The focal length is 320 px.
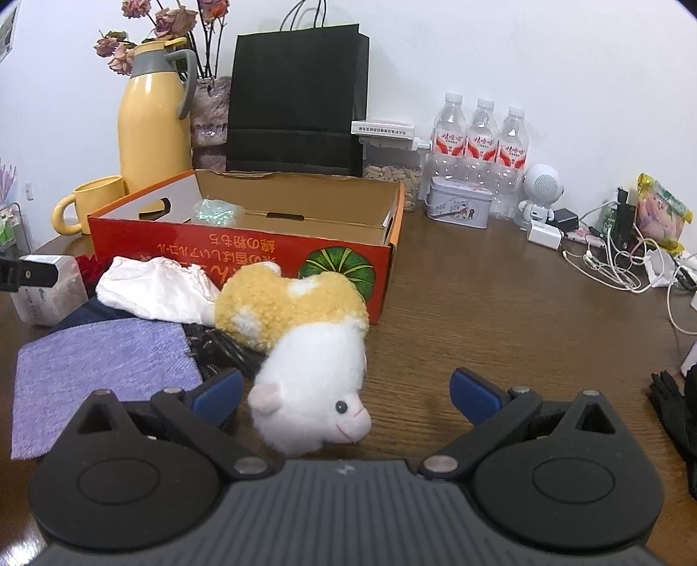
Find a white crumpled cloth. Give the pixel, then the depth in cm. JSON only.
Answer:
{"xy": [161, 290], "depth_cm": 21.8}

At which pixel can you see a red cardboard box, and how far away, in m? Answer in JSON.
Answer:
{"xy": [244, 248], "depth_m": 0.249}

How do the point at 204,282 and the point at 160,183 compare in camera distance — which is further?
the point at 160,183

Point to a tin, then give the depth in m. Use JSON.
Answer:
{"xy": [458, 209], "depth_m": 0.506}

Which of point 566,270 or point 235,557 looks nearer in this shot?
point 235,557

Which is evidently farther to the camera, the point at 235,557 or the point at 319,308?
the point at 319,308

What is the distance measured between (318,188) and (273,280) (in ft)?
0.89

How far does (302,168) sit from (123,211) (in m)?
0.33

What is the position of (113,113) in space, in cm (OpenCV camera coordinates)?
(-71.0, -53.9, 68.3)

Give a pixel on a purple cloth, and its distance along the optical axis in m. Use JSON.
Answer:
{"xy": [100, 362], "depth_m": 0.162}

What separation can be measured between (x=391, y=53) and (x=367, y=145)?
22.8cm

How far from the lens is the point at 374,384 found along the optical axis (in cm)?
21.2

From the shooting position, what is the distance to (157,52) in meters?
0.36

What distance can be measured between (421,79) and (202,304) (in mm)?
574

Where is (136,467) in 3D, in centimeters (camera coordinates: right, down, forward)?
(-4.1, 3.4, 4.6)

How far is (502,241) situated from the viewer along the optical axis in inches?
18.52

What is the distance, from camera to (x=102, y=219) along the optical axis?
0.26 metres

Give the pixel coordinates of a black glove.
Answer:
[680, 405]

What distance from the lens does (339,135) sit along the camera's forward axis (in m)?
0.51

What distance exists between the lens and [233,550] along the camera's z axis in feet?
0.11

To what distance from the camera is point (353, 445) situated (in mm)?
171

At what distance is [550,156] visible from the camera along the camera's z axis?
1.737 feet
